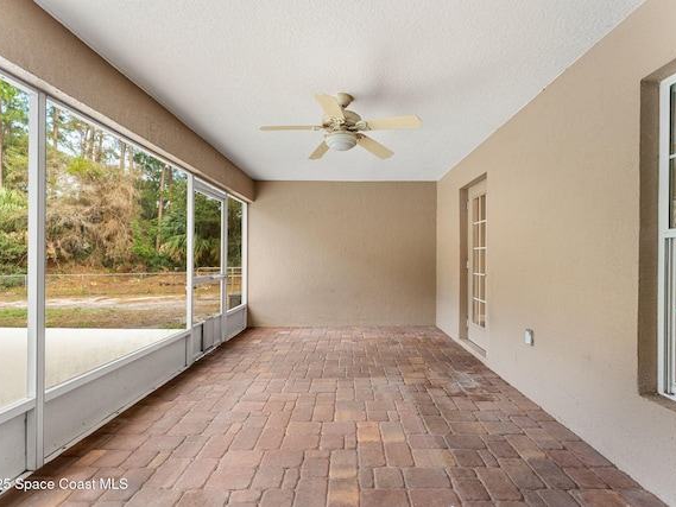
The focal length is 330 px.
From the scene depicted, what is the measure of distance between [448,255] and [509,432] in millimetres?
3131

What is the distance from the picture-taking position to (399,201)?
5621mm

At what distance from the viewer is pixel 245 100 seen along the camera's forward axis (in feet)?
9.16

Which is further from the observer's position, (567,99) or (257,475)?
(567,99)

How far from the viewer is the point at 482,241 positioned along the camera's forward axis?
4.09m

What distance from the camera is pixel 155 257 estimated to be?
3336 millimetres

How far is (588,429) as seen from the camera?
2.03 metres

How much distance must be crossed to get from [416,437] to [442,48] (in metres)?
2.52

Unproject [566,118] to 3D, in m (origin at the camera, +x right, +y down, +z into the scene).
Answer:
(1.62, -0.96, 2.27)

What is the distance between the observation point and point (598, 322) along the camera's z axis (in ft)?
6.47

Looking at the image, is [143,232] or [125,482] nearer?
[125,482]

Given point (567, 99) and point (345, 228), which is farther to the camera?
point (345, 228)

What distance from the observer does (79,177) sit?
7.86 feet

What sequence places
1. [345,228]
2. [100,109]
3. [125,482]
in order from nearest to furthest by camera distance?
[125,482] → [100,109] → [345,228]

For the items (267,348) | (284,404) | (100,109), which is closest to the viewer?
(100,109)

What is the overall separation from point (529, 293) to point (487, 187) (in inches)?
53.2

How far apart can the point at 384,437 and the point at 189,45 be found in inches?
111

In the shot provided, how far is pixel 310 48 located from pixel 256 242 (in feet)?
12.9

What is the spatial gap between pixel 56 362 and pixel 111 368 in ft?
1.33

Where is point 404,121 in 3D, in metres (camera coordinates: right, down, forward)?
(0.49, -0.96, 2.36)

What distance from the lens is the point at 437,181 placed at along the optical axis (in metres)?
5.58

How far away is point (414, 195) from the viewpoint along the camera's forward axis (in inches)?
221

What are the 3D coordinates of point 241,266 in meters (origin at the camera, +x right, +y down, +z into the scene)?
(-1.63, 0.22, 5.62)
